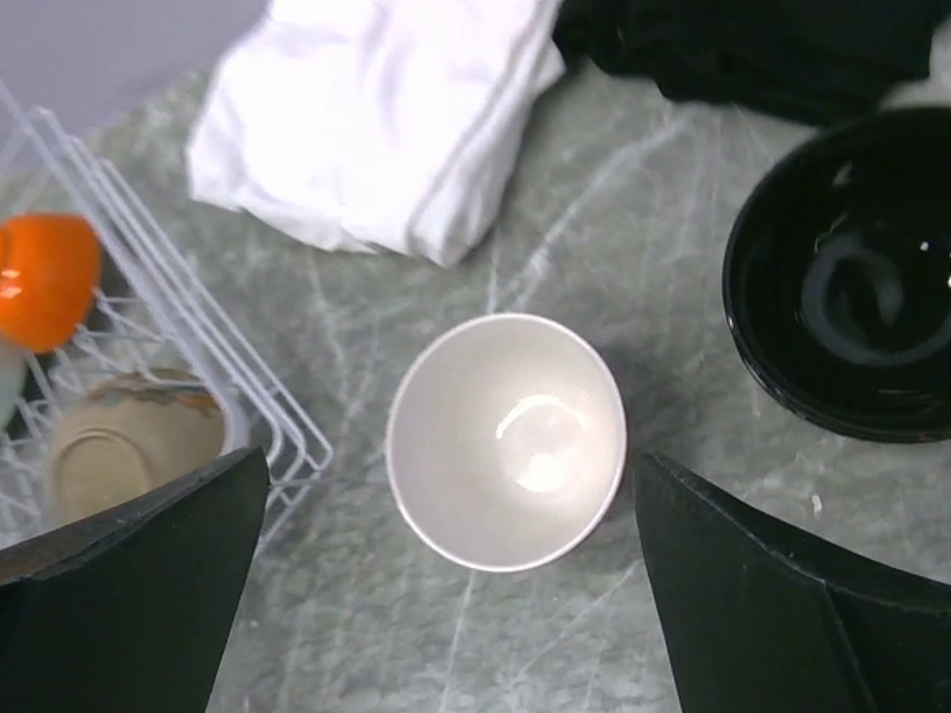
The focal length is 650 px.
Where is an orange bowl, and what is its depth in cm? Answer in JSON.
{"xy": [33, 265], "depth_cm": 47.6}
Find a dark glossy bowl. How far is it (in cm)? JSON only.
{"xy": [854, 262], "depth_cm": 25.3}
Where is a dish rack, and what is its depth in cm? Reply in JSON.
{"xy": [51, 180], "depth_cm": 61.1}
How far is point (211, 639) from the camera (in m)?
0.121
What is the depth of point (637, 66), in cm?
34.9
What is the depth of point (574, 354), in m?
0.293
